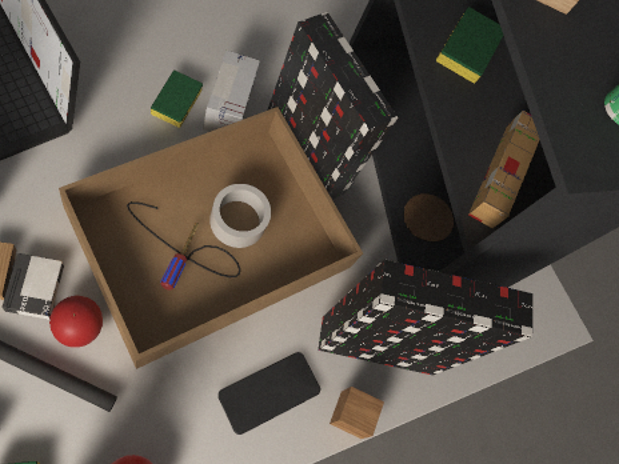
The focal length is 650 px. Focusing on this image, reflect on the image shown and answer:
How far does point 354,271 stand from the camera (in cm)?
115.0

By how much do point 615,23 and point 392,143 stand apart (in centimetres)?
46.3

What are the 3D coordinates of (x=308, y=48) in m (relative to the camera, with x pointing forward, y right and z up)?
(0.987, -0.003, 0.277)

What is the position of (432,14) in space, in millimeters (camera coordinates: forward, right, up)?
(1092, 200, 358)

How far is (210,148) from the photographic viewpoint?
1140 millimetres

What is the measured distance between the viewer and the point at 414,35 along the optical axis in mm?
1066

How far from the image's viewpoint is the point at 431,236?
1.191 metres

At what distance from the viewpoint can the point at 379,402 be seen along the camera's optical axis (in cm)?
102.0

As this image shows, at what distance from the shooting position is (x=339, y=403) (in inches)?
41.02

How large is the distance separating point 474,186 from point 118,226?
0.569 m

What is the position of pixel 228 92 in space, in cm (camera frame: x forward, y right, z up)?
(113.3, -14.2, 24.4)

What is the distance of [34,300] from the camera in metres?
0.969

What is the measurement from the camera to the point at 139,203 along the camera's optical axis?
3.579 feet

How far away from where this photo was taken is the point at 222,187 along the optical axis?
1.144 m
